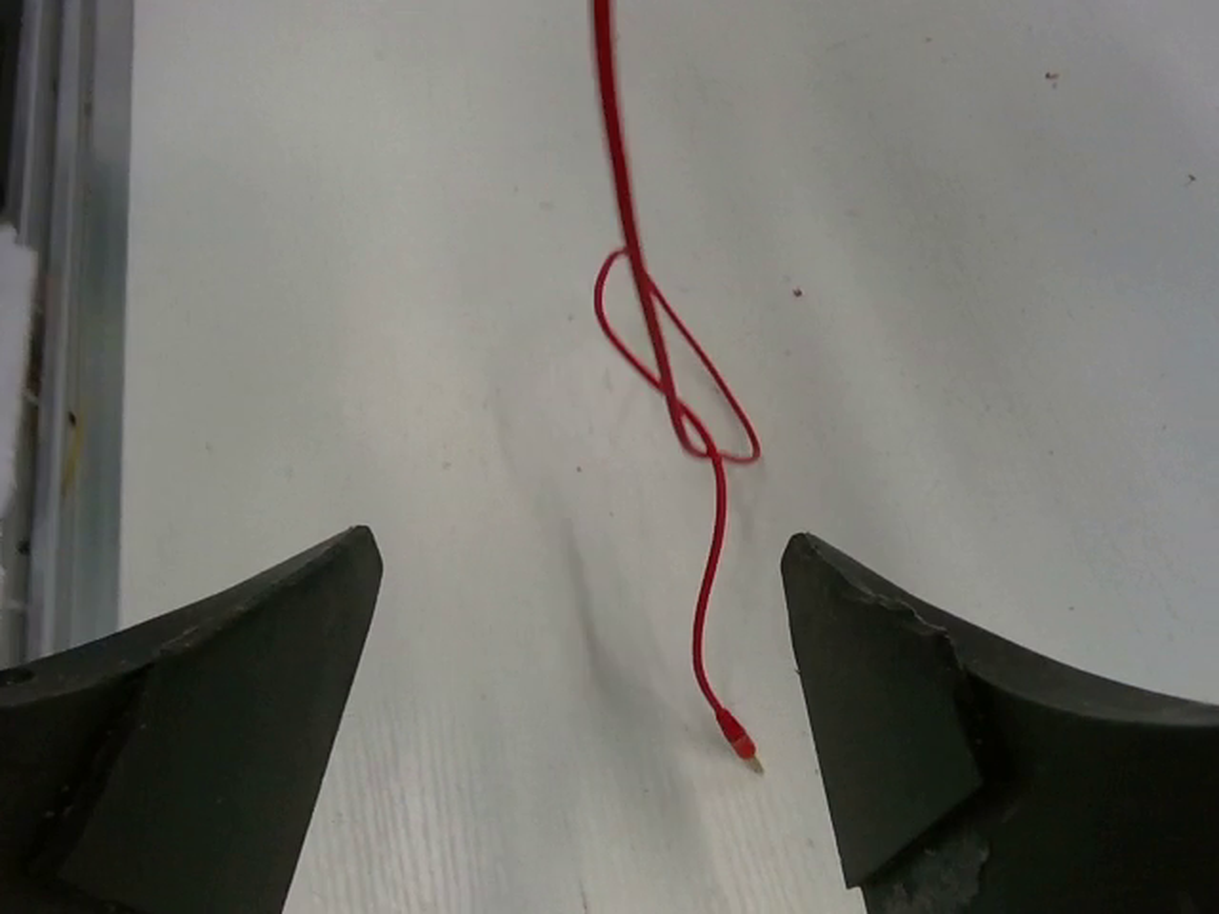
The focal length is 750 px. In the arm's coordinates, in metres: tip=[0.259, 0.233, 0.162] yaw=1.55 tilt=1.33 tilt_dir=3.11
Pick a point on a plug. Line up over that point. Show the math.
Plug: at (738, 732)
Going straight down, the gripper lands at: (578, 675)
Error right in the picture ≈ 0.058 m
Error up in the picture ≈ -0.020 m
Picture right, in the arm's axes = (cos(yaw), sin(yaw)) = (cos(1.55), sin(1.55)) = (0.021, 1.000)
Picture up, in the arm's axes = (-sin(yaw), cos(yaw)) = (-1.000, 0.021)
Move = error right * picture right + error up * picture up = 0.058 * (0.021, 1.000) + (-0.020) * (-1.000, 0.021) = (0.021, 0.058) m
Goal = tip + move = (0.259, 0.233) + (0.021, 0.058) = (0.280, 0.291) m
Distance to move = sqrt(0.021^2 + 0.058^2) = 0.062 m
Already lined up (within 0.02 m)? 0.062 >= 0.02, so no
